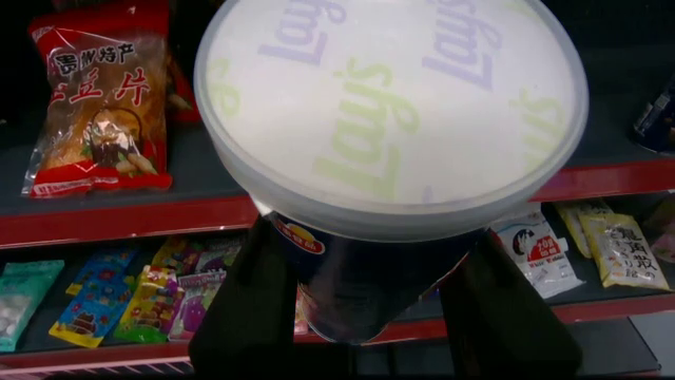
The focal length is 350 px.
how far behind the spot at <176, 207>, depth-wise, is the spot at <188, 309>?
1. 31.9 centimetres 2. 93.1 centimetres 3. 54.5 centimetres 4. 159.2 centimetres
1

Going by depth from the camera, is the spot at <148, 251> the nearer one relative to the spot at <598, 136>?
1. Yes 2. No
2

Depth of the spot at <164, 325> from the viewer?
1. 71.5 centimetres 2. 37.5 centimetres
1

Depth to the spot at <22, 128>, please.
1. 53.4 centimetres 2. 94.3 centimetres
1

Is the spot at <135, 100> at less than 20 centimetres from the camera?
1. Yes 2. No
2

